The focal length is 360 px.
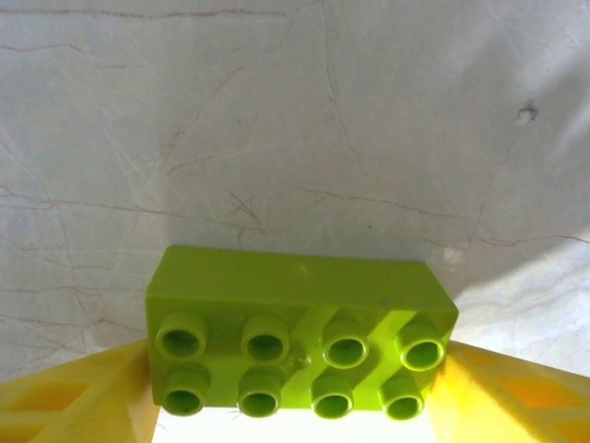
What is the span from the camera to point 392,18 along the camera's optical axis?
67 mm

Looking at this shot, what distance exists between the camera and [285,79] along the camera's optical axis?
0.231ft

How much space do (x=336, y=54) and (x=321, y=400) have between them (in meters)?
0.07

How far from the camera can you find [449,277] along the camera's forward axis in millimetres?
93

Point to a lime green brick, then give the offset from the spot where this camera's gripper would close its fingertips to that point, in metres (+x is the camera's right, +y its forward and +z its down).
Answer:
[300, 314], offset (0.001, -0.021, -0.017)

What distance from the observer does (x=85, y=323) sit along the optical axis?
94 mm

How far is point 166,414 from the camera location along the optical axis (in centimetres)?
11.1

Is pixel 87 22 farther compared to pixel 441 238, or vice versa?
pixel 441 238

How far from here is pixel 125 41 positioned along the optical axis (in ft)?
0.22

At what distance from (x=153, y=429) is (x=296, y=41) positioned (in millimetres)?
90

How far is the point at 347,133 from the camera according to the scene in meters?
0.08

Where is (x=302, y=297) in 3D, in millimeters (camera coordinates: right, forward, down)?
(3, 73, 15)

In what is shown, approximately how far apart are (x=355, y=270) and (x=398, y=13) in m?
0.05

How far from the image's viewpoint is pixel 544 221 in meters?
0.09

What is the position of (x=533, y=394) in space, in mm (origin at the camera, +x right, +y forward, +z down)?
(48, 71, 34)
